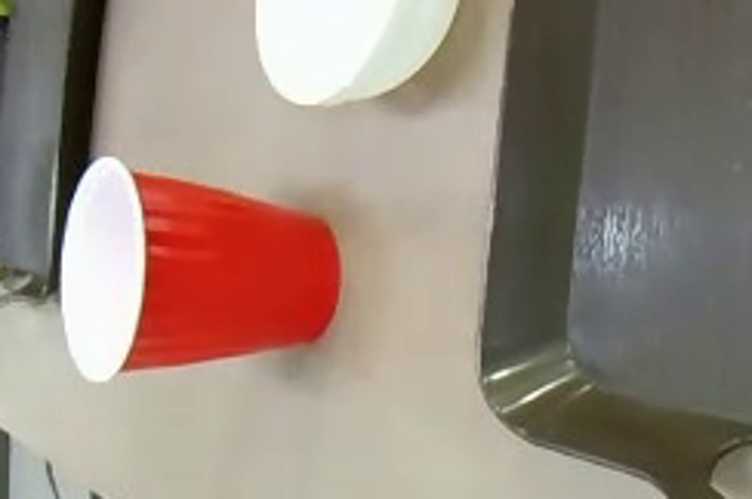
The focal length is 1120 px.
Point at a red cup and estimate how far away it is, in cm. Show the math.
Location: (183, 272)
Endpoints: (201, 186), (201, 361)
Apparent span = 361 - 186 = 175 px
Actual span: about 7.6 cm
Depth = focal length * actual span / apparent span = 1120 * 7.6 / 175 = 48.6 cm
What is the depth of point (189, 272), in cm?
44.5
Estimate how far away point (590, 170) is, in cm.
38.2
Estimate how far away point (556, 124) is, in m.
0.382
